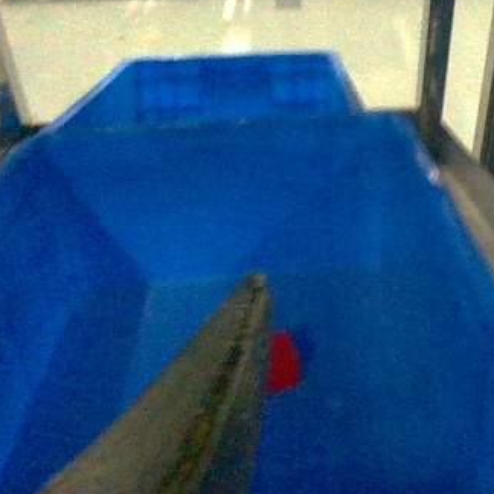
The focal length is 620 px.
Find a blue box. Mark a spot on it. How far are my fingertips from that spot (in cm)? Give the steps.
Where the fingertips would meet: at (395, 306), depth ≈ 10.1 cm
Blue box: at (269, 84), depth ≈ 97.1 cm
Forward = object depth - fingertip depth = 97.1 - 10.1 = 87.0 cm
Right of the fingertips ≈ -12.2 cm
Down from the fingertips ≈ -15.5 cm
Straight-line distance = √(forward² + right² + down²) = √(87.0² + (-12.2)² + (-15.5)²) = 89.2 cm
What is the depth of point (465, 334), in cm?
35.3
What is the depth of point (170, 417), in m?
0.070
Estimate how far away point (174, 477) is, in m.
0.063
